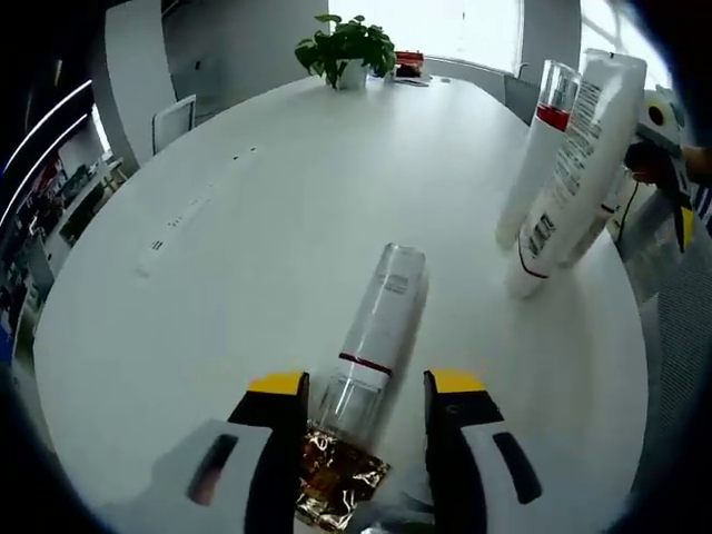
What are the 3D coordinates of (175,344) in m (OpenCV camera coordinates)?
(-0.153, 0.064, 0.140)

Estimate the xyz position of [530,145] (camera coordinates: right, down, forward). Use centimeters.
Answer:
(12.3, -8.9, 12.2)

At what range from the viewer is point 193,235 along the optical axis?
0.217 m

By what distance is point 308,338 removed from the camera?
147 millimetres

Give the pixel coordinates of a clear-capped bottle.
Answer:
(379, 327)

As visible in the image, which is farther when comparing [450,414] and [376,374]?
[376,374]

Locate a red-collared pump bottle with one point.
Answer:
(544, 145)

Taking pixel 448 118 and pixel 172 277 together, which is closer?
pixel 172 277

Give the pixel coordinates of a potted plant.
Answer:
[347, 50]

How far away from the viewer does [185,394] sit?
0.382 feet

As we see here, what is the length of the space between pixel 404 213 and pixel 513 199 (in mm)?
103

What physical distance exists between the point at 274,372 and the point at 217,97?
3384 millimetres

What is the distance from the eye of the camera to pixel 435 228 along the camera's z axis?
8.03 inches

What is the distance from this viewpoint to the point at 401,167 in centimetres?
27.3

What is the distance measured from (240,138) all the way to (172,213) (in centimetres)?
24.9

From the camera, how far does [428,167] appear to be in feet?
0.897

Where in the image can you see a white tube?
(577,167)

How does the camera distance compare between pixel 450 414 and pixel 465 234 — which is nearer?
pixel 450 414

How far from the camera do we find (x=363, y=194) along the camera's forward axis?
0.239m

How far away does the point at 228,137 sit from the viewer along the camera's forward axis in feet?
1.400

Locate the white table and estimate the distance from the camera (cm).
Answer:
[244,221], 22.3 cm
